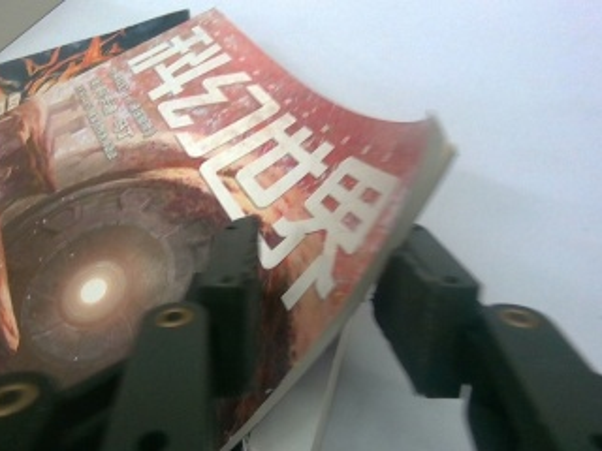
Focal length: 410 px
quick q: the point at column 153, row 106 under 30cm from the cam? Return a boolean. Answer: true
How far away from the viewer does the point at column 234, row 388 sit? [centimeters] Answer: roughly 7.5cm
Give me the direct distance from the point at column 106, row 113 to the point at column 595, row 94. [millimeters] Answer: roughly 212mm
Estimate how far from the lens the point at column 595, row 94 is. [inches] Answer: roughly 7.1in
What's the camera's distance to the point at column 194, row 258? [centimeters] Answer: roughly 12.1cm
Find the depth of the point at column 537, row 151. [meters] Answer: roughly 0.170m
